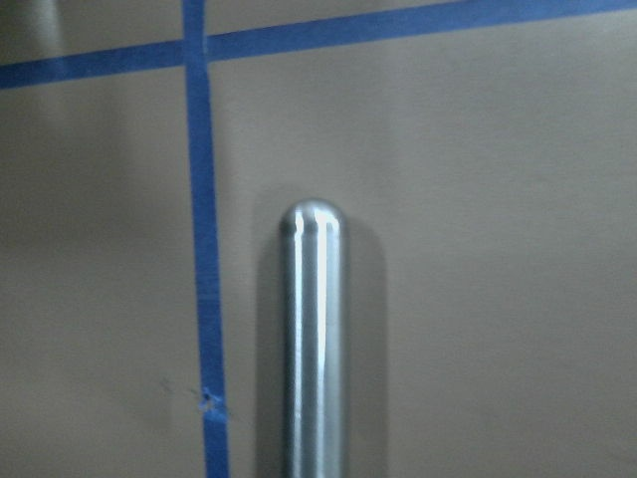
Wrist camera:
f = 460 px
camera depth of the surface at x=116, y=46:
18.0 centimeters
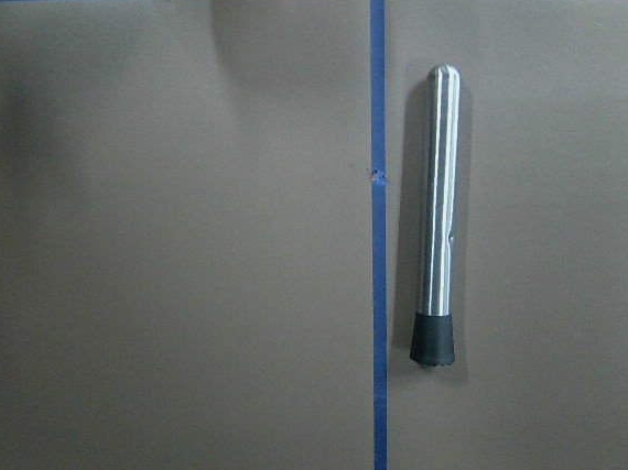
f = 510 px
camera depth of the surface at x=607, y=152:
36.8 centimeters
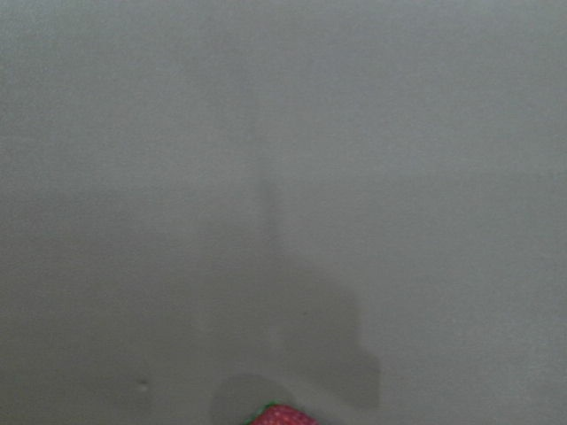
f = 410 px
camera depth of the surface at x=286, y=244:
16.3 centimeters
